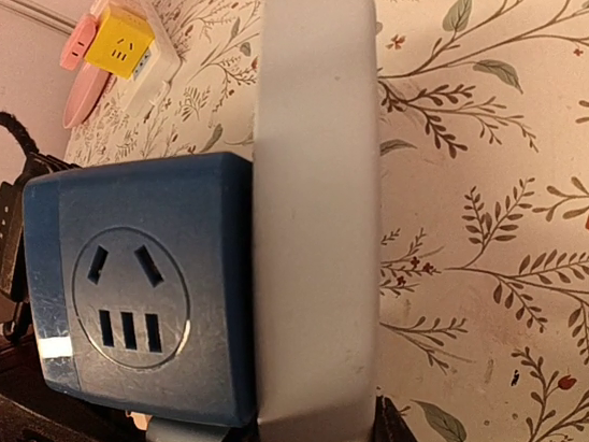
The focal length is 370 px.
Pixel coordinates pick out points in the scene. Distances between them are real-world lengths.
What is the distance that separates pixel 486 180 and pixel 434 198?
0.02 meters

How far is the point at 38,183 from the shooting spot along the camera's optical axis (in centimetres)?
7.5

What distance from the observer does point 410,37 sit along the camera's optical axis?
173mm

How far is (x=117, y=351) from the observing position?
0.07 m

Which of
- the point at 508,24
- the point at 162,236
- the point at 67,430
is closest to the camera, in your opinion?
the point at 162,236

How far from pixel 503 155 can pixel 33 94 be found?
2.790 ft

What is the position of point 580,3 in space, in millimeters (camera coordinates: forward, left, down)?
(113, -132, -103)

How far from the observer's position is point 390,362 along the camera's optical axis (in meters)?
0.14

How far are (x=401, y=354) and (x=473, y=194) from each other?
0.239 feet

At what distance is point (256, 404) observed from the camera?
74 mm

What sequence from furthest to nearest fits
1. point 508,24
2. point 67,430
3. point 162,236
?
point 508,24
point 67,430
point 162,236

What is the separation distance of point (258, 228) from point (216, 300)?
1.7 cm

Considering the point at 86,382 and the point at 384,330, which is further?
the point at 384,330

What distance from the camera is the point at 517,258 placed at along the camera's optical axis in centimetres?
12.0

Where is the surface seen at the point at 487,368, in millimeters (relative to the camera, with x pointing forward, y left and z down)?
(118, -73, 56)

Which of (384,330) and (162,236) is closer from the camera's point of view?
(162,236)

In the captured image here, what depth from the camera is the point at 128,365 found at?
7.1 centimetres

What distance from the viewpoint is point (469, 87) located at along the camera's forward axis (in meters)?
0.15

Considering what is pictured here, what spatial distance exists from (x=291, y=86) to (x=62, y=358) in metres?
0.09

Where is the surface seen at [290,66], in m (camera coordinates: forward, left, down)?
(0.075, 0.001, -0.034)

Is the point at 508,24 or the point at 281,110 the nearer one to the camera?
the point at 281,110

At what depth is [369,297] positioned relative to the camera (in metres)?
0.07

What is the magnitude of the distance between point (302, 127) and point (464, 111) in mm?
107
